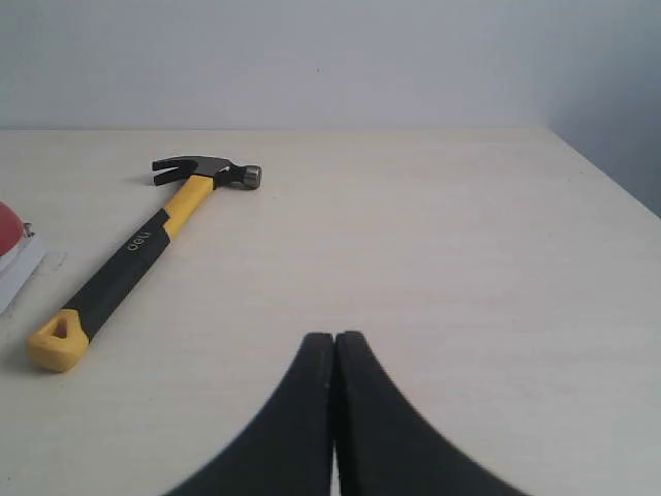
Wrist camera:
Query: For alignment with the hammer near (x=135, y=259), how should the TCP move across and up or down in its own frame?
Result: 14.7 cm left, then 8.8 cm down.
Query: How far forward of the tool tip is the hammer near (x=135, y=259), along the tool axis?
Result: 26.1 cm.
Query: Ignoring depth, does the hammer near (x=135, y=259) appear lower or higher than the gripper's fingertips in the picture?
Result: Higher.
